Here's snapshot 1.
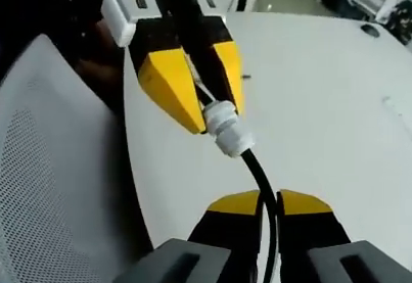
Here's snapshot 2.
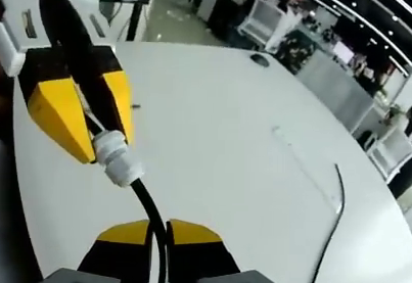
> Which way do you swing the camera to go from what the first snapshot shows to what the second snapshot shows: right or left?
right
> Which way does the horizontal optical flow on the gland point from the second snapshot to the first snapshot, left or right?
right
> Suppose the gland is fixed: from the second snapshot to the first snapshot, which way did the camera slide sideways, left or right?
left
